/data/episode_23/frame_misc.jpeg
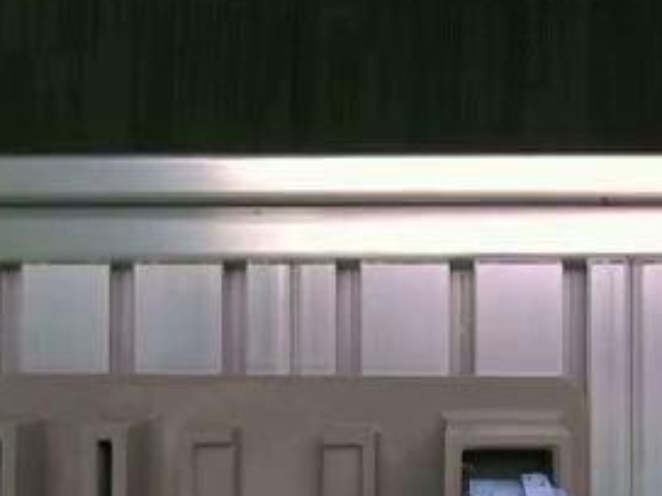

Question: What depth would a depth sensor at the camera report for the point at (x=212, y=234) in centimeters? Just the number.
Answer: 34.7

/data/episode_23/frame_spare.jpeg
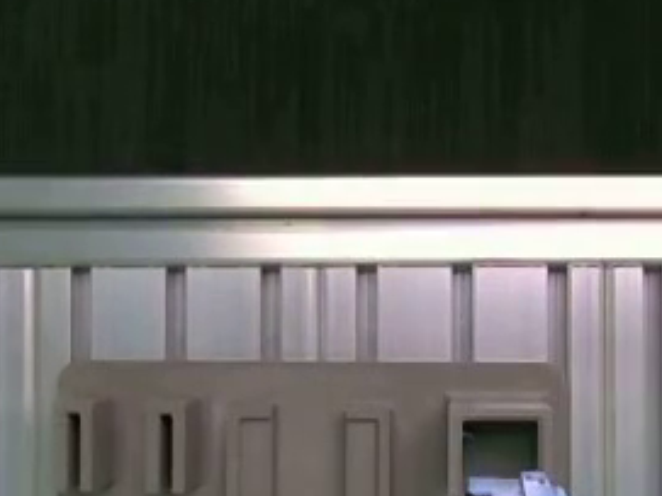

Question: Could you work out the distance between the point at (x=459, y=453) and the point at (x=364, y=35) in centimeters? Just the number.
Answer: 96.2

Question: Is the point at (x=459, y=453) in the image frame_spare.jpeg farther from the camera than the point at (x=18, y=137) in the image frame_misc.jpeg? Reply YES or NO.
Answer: NO

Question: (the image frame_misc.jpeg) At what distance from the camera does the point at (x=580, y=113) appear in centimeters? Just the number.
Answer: 114.5

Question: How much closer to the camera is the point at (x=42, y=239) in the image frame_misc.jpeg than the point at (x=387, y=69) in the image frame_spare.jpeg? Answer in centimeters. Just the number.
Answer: 89.0

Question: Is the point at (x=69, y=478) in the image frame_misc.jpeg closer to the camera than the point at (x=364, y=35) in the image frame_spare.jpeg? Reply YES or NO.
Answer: YES

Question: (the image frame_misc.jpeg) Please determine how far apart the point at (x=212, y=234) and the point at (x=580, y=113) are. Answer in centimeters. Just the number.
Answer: 88.3

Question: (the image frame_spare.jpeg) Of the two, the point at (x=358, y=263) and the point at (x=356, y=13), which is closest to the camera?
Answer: point at (x=358, y=263)

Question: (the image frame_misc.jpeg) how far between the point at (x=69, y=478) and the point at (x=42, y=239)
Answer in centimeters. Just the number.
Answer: 8.3

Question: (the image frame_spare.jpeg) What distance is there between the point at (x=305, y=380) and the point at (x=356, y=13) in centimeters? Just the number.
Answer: 93.2

